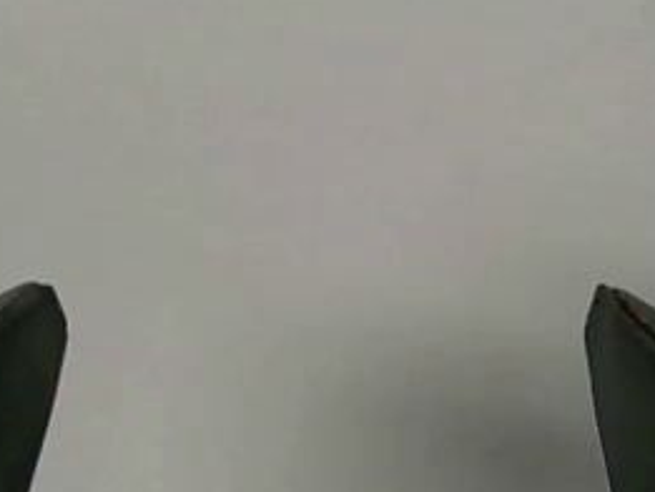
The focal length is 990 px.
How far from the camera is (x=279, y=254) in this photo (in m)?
0.292

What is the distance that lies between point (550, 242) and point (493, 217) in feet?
0.057

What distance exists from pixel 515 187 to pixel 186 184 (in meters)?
0.099

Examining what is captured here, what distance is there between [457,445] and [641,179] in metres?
0.090

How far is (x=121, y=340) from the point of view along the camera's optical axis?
0.310 meters

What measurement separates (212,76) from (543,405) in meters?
0.136

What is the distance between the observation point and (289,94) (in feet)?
0.944

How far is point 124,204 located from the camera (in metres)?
0.306

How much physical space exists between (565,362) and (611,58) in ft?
0.274

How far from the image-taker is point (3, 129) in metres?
0.318

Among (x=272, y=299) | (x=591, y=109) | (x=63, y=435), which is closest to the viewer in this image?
(x=591, y=109)

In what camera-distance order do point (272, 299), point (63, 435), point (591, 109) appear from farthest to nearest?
point (63, 435) → point (272, 299) → point (591, 109)

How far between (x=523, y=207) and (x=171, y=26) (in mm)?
119

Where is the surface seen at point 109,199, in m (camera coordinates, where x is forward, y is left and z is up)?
(0.308, 0.068, 0.015)

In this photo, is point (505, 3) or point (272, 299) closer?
point (505, 3)

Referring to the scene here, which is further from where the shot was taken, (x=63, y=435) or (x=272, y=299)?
(x=63, y=435)

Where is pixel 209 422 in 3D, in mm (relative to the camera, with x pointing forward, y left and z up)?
(303, 36, -53)

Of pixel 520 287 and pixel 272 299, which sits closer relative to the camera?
pixel 520 287

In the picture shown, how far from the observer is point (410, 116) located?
0.277m

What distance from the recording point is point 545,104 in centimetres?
26.6

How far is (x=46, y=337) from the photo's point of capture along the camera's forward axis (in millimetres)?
147

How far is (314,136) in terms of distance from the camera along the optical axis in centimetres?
28.6

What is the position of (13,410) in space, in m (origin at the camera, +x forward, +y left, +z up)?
(0.132, 0.041, -0.022)
